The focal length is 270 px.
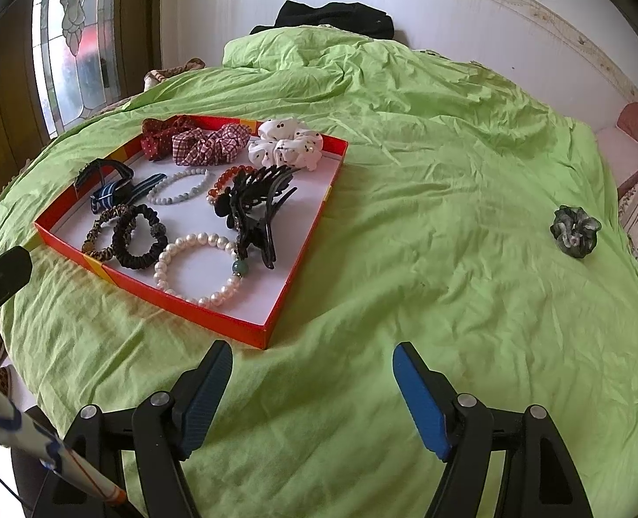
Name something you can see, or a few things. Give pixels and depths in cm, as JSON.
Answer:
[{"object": "green sheet", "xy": [405, 252], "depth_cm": 22.9}]

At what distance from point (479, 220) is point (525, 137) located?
372 millimetres

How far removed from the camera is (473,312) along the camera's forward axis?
0.636ft

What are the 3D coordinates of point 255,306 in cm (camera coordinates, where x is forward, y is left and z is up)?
(17.2, 4.2, -3.1)

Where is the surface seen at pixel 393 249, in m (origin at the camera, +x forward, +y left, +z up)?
(0.229, -0.065, 0.009)

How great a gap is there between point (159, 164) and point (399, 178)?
0.294 m

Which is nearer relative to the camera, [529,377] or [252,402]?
[252,402]

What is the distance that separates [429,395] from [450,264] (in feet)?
0.602

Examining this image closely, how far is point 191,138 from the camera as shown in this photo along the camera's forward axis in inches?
9.81

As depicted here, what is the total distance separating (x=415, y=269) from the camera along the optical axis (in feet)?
0.711

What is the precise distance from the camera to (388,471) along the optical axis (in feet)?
0.353

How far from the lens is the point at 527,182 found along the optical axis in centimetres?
41.6

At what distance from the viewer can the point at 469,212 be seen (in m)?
0.291

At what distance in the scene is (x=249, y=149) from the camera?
0.259 meters

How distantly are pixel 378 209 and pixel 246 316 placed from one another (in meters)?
0.166

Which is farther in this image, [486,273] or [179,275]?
[486,273]

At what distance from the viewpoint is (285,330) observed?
0.162m

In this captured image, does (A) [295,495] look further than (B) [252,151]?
No
